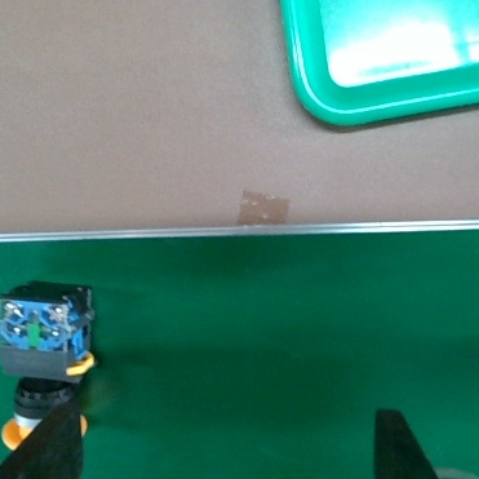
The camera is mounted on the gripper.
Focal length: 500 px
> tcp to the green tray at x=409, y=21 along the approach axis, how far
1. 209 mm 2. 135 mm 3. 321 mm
2.
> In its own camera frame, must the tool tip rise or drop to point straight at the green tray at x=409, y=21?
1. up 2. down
1.
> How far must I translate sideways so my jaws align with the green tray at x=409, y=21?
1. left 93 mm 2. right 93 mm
2.
